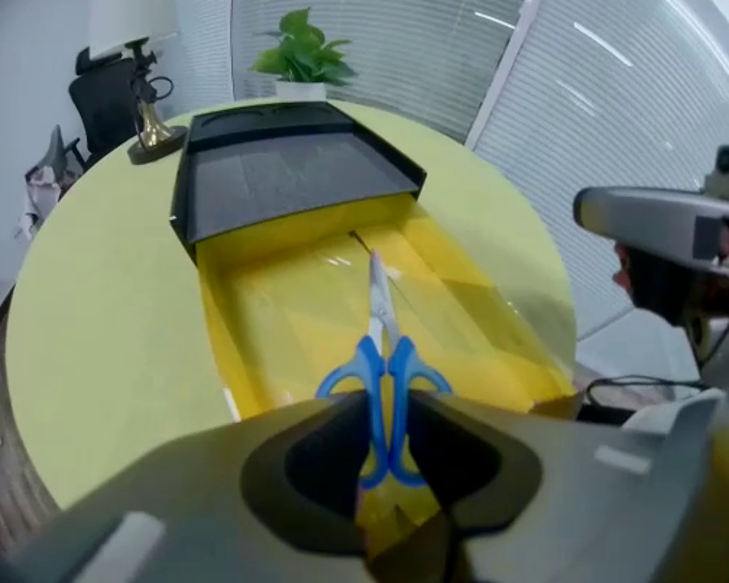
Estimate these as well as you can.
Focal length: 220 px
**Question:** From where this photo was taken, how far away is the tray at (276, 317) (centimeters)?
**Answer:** 16.2

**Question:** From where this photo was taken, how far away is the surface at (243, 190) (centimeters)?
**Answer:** 15.3

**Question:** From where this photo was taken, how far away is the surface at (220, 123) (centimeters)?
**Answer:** 19.4

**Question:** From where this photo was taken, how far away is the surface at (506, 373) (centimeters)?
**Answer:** 16.5

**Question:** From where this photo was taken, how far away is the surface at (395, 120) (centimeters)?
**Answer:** 53.5

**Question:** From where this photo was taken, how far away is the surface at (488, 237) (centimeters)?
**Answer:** 28.0

